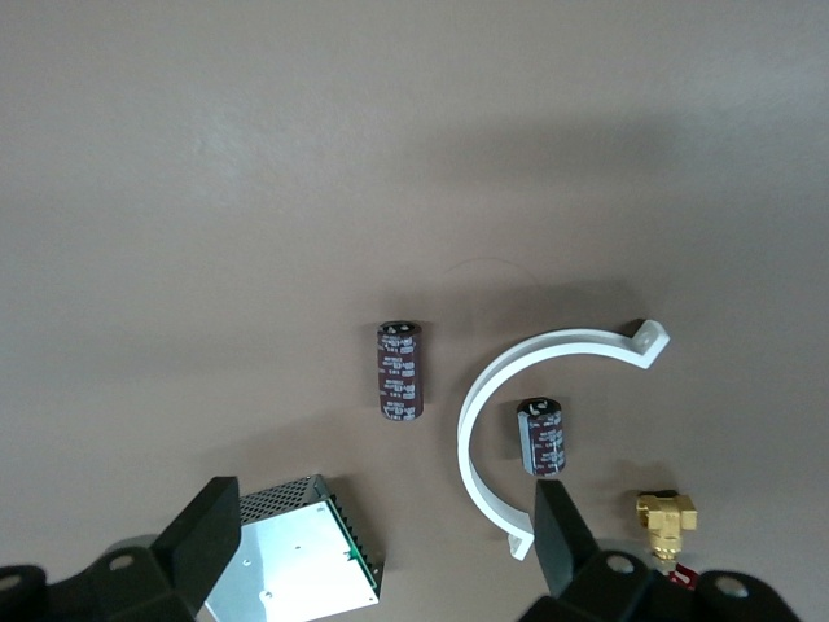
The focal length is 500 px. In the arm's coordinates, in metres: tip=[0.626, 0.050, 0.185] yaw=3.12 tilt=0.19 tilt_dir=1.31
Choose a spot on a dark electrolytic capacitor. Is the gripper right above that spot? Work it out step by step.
Dark electrolytic capacitor: at (398, 337)
Spot straight below the gripper: (413, 345)
Error right in the image ≈ -0.009 m
Error up in the image ≈ 0.006 m
Image right, in the arm's axes = (cos(yaw), sin(yaw)) = (cos(3.12), sin(3.12)) = (-1.000, 0.022)
Image up, in the arm's axes = (-sin(yaw), cos(yaw)) = (-0.022, -1.000)
Move = error right × image right + error up × image up = -0.009 × (-1.000, 0.022) + 0.006 × (-0.022, -1.000) = (0.009, -0.006) m
Goal = tip + move = (0.626, 0.050) + (0.009, -0.006) = (0.635, 0.044) m
Distance to move = √(0.009² + (-0.006)²) = 0.011 m
Lined up (within 0.02 m)? 0.011 < 0.02, so yes
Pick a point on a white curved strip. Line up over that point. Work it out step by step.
White curved strip: at (640, 349)
Spot straight below the gripper: (413, 345)
Error right in the image ≈ 0.146 m
Error up in the image ≈ -0.007 m
Image right, in the arm's axes = (cos(yaw), sin(yaw)) = (cos(3.12), sin(3.12)) = (-1.000, 0.022)
Image up, in the arm's axes = (-sin(yaw), cos(yaw)) = (-0.022, -1.000)
Move = error right × image right + error up × image up = 0.146 × (-1.000, 0.022) + (-0.007) × (-0.022, -1.000) = (-0.146, 0.010) m
Goal = tip + move = (0.626, 0.050) + (-0.146, 0.010) = (0.480, 0.060) m
Distance to move = √((-0.146)² + 0.010²) = 0.146 m
Already lined up (within 0.02 m)? 0.146 ≥ 0.02, so no
